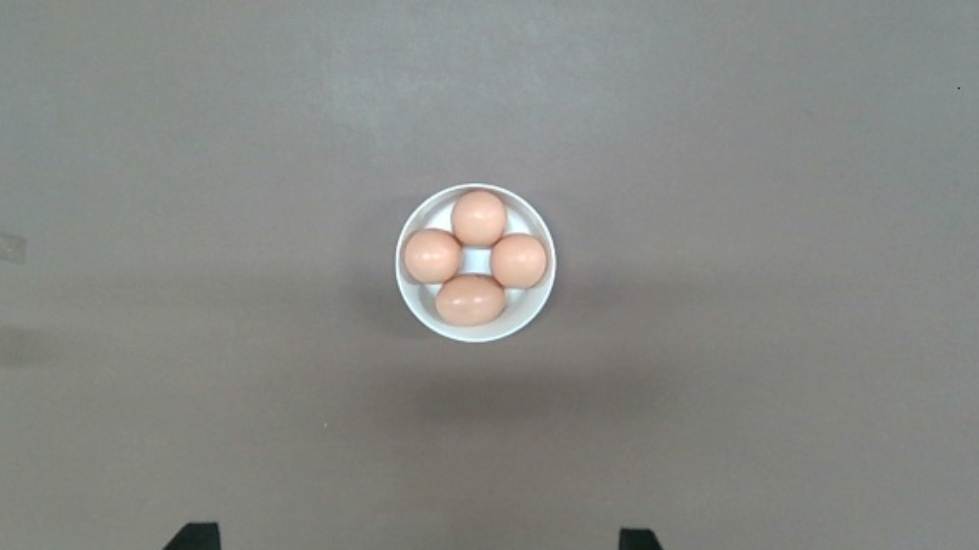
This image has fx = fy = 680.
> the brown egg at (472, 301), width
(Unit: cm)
About 5.2 centimeters
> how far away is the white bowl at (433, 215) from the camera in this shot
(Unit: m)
About 0.531 meters
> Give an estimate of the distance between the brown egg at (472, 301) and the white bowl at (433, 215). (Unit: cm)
About 7.6 centimeters
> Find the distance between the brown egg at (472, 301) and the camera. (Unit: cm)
About 51.2 centimeters
